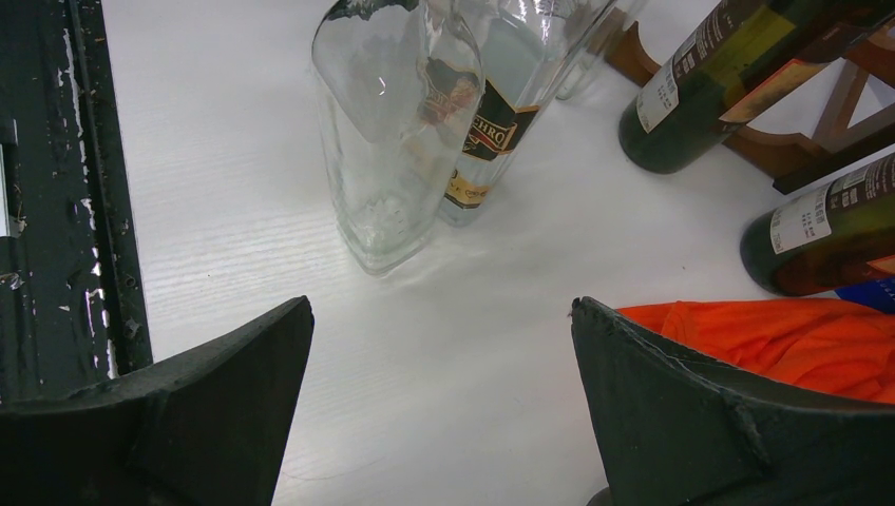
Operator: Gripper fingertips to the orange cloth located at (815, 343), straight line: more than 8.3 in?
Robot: yep
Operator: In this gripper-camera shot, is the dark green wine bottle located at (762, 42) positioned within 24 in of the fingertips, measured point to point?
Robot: yep
